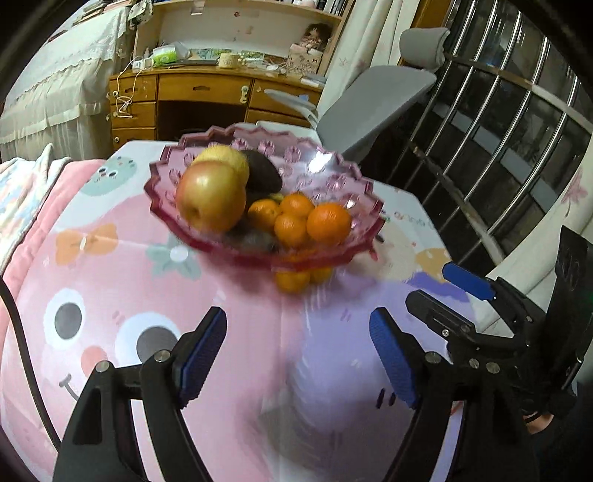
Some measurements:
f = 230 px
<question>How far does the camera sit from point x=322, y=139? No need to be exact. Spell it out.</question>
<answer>Seven hundred sixty-four millimetres.</answer>
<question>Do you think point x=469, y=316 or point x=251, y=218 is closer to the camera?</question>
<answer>Point x=251, y=218.</answer>
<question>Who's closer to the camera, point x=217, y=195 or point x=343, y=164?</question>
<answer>Point x=217, y=195.</answer>
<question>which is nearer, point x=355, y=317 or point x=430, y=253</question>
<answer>Point x=355, y=317.</answer>
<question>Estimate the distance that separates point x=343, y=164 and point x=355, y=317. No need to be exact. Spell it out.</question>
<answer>Two hundred twenty millimetres.</answer>
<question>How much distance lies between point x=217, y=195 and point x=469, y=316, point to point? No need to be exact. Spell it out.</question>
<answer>Three hundred ninety-two millimetres.</answer>
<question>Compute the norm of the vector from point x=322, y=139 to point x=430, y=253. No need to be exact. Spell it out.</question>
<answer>Six hundred millimetres.</answer>
